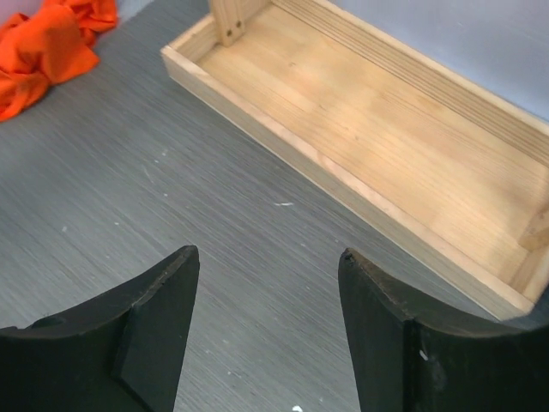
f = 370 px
How far into the scene is pixel column 196, row 20, counting from the camera? About 639 mm.
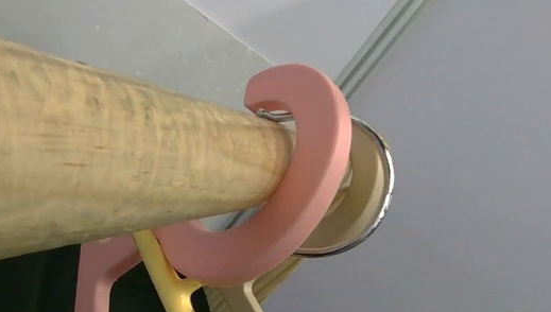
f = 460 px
How far into the scene is pixel column 437, row 217, counting from the camera? About 777 mm.
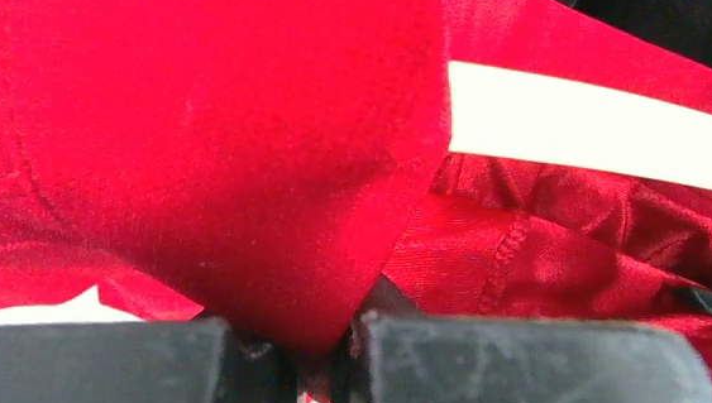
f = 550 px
How far into the scene is pixel column 622, row 310, counting from the camera? About 183 mm.
